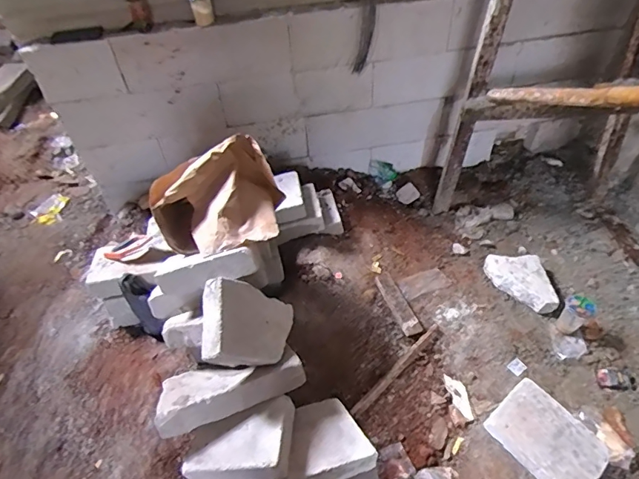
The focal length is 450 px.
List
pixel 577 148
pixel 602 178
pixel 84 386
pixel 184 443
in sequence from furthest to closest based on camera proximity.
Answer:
pixel 577 148 > pixel 602 178 > pixel 84 386 > pixel 184 443

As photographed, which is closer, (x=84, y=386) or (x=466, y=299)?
(x=84, y=386)

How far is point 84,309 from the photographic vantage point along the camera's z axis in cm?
164.9

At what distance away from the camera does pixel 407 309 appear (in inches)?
61.84

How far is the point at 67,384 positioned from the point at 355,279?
1014 mm

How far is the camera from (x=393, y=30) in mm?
1557

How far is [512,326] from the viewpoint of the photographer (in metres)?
1.581

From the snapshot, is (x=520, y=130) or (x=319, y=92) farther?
(x=520, y=130)

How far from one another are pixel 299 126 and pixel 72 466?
137.3 cm

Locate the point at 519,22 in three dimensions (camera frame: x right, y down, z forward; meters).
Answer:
(0.745, -0.809, 1.677)

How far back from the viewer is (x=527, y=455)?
4.150ft

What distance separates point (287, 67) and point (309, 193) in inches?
18.14

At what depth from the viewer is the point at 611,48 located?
174.6 centimetres

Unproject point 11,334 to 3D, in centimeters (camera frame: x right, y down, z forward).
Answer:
(-112.9, 34.9, 164.7)

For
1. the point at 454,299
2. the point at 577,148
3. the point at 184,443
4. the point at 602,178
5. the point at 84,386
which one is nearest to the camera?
the point at 184,443

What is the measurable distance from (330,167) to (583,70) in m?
1.087

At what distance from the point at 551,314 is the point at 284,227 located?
100.7cm

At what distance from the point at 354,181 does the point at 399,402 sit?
3.144ft

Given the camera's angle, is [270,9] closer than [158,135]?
Yes

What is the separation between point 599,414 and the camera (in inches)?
53.83

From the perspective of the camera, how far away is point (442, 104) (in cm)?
184.8

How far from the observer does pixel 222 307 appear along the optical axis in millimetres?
1097

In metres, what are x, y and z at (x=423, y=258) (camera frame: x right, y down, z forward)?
(0.411, 0.075, 1.772)
